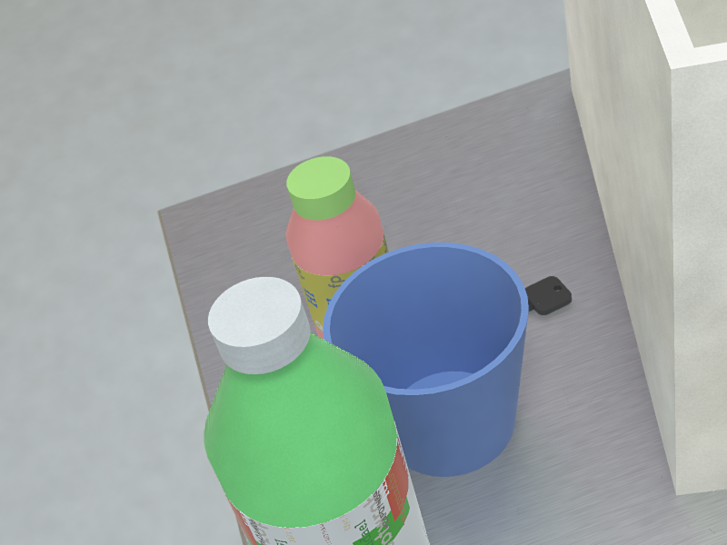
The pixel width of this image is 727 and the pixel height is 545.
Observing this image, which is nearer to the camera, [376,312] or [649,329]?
[649,329]

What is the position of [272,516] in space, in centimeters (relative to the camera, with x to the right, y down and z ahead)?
(-3.1, 8.2, 38.1)

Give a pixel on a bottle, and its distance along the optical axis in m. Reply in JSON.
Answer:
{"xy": [303, 430], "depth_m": 0.366}

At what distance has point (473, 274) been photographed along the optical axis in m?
0.515

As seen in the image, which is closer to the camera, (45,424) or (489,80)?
(45,424)

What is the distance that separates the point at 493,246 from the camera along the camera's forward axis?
0.617 meters

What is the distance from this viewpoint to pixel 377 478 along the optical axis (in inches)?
15.22

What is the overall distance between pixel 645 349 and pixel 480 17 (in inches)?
73.51

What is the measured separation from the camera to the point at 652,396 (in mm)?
517

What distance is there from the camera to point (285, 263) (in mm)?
640

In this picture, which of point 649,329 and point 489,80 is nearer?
point 649,329

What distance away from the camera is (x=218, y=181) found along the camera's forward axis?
6.833ft

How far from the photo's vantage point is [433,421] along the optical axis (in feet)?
1.552

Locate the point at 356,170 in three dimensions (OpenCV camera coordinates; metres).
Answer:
(-0.004, -0.062, 0.687)

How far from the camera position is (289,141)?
83.76 inches

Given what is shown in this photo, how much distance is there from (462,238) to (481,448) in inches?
6.19

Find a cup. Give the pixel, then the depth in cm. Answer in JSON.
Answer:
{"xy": [436, 342], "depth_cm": 54.6}

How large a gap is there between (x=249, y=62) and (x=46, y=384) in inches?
34.07

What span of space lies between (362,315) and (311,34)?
1932mm
